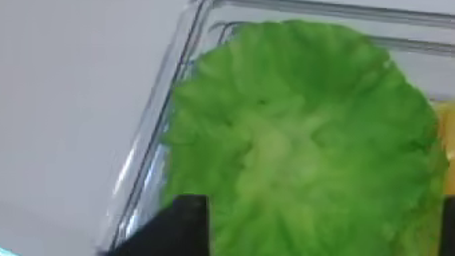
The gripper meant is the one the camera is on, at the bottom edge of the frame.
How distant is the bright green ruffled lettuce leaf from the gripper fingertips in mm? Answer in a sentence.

The separation between the fingertips and the bright green ruffled lettuce leaf measures 156 millimetres.

